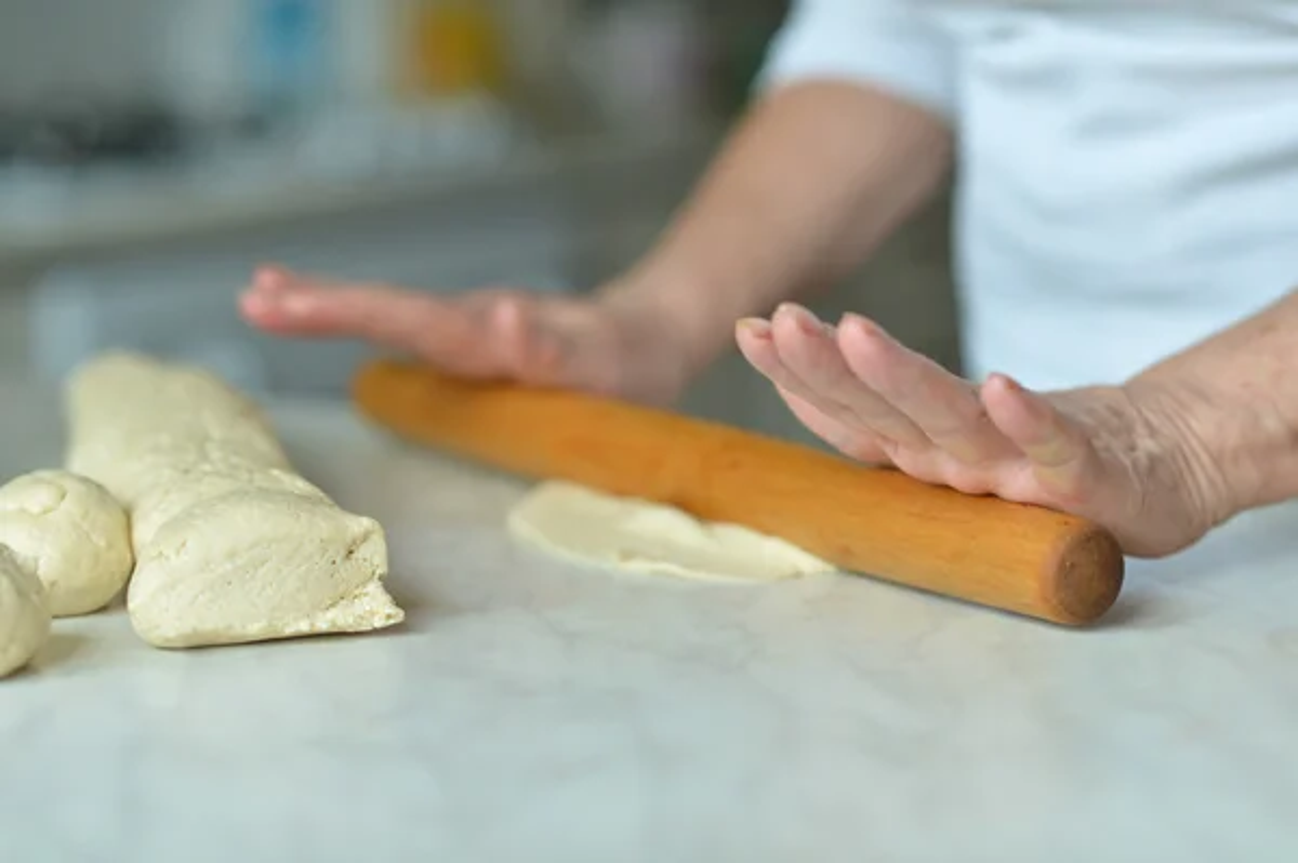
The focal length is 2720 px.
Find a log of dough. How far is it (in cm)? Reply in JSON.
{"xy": [219, 511], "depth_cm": 100.1}
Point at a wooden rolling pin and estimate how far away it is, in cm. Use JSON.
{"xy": [762, 492], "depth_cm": 112.2}
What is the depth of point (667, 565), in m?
1.091
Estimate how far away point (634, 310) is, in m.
1.410
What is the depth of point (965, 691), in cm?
94.4
